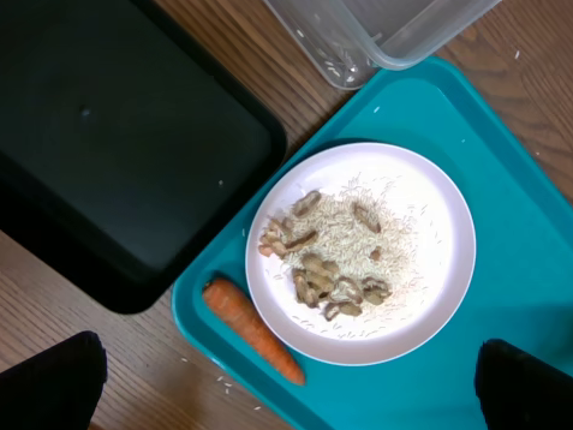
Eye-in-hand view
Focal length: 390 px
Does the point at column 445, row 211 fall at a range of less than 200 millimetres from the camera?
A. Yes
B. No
B.
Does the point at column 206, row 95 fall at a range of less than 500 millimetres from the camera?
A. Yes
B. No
A.
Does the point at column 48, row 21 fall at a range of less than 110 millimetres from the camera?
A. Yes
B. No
B.
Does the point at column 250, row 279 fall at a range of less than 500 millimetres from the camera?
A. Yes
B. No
A.
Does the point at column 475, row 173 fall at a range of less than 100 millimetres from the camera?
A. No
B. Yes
A.
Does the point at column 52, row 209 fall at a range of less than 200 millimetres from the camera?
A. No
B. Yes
A.
